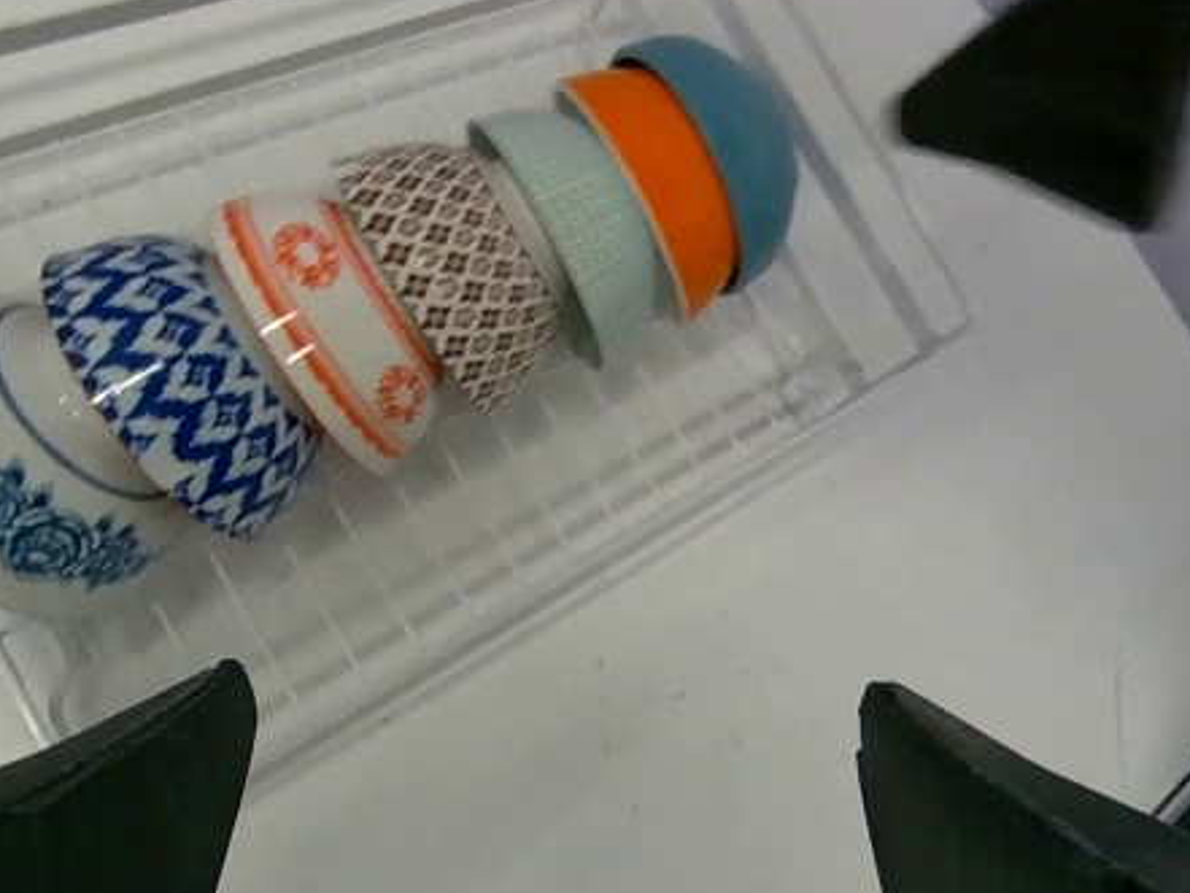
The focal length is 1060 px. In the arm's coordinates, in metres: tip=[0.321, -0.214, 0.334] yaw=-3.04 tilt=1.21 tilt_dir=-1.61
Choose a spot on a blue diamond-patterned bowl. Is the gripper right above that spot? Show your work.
Blue diamond-patterned bowl: pixel (157, 343)
Going straight down, the gripper lands at: (300, 829)
Error right in the picture ≈ -0.072 m
Error up in the picture ≈ 0.135 m
Picture right, in the arm's axes = (cos(yaw), sin(yaw)) = (cos(-3.04), sin(-3.04)) = (-0.995, -0.101)
Picture up, in the arm's axes = (-sin(yaw), cos(yaw)) = (0.101, -0.995)
Move = error right · picture right + error up · picture up = -0.072 · (-0.995, -0.101) + 0.135 · (0.101, -0.995) = (0.085, -0.127) m
Goal = tip + move = (0.321, -0.214) + (0.085, -0.127) = (0.406, -0.341) m
Distance to move = √(0.085² + (-0.127)²) = 0.153 m
Lined up (within 0.02 m)? 0.153 ≥ 0.02, so no
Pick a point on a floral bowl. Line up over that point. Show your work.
Floral bowl: pixel (49, 524)
Going straight down, the gripper lands at: (300, 829)
Error right in the picture ≈ -0.095 m
Error up in the picture ≈ 0.079 m
Picture right, in the arm's axes = (cos(yaw), sin(yaw)) = (cos(-3.04), sin(-3.04)) = (-0.995, -0.101)
Picture up, in the arm's axes = (-sin(yaw), cos(yaw)) = (0.101, -0.995)
Move = error right · picture right + error up · picture up = -0.095 · (-0.995, -0.101) + 0.079 · (0.101, -0.995) = (0.103, -0.069) m
Goal = tip + move = (0.321, -0.214) + (0.103, -0.069) = (0.424, -0.283) m
Distance to move = √(0.103² + (-0.069)²) = 0.124 m
Lined up before moving (within 0.02 m)? 0.124 ≥ 0.02, so no
